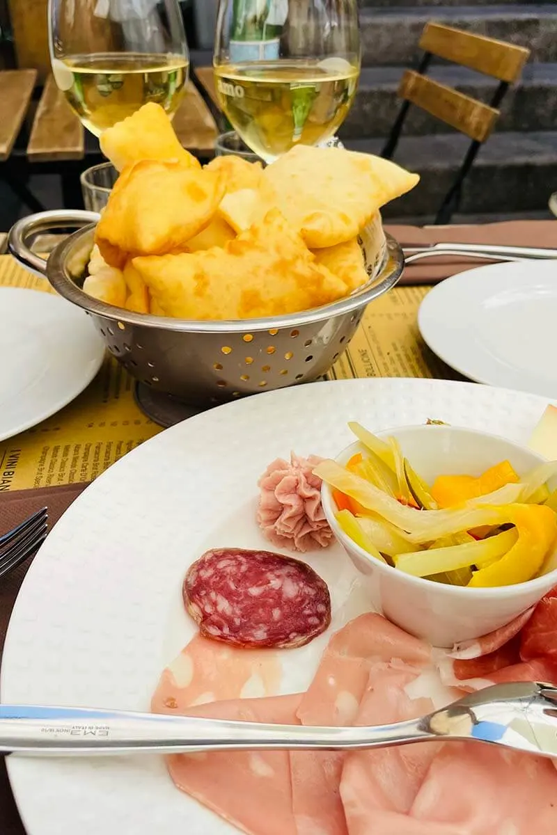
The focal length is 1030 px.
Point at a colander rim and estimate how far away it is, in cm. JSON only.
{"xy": [214, 326], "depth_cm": 49.6}
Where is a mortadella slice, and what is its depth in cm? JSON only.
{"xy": [214, 676], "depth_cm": 42.9}
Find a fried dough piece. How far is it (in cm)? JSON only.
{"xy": [241, 276], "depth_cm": 51.0}
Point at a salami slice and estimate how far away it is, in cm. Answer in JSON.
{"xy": [256, 598], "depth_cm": 45.1}
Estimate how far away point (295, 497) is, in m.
0.480
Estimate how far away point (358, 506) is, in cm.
45.5
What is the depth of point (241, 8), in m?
0.666
